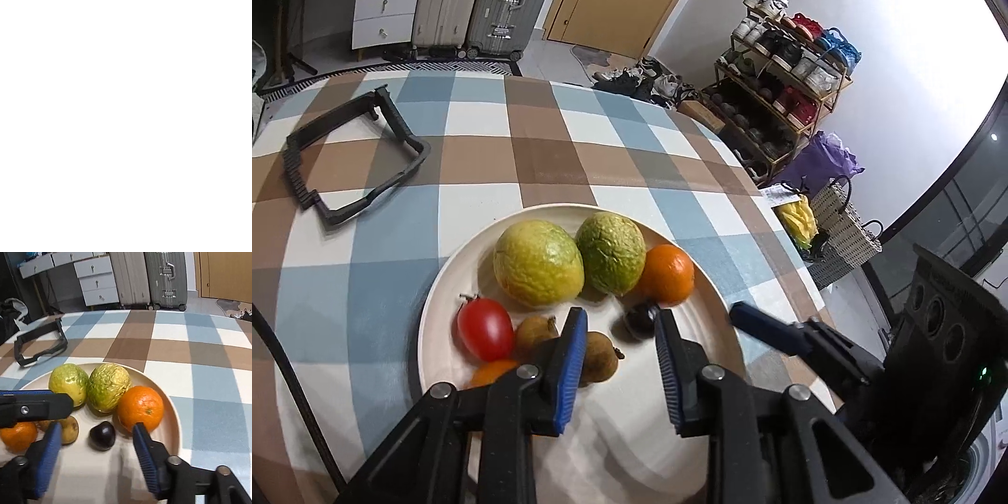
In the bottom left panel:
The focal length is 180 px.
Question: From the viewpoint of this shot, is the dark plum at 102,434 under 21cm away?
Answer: Yes

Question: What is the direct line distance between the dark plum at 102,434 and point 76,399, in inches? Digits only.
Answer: 2

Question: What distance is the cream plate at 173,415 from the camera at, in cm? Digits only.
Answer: 15

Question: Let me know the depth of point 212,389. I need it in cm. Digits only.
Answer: 20

